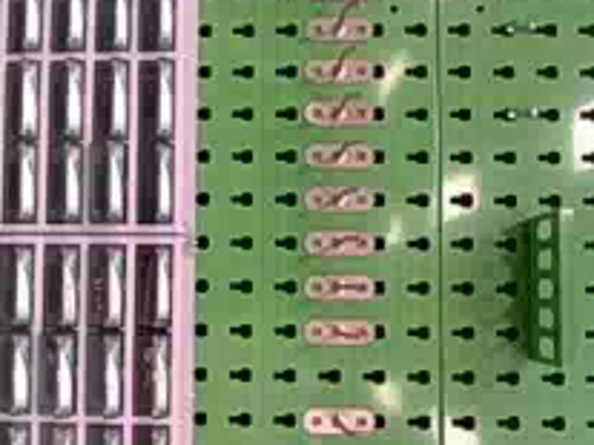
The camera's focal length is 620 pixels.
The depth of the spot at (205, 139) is 71.4 centimeters.
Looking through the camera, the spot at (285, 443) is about 68.0 centimeters away.
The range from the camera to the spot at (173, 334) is 53.4 centimeters.
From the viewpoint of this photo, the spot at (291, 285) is 71.9 centimeters away.
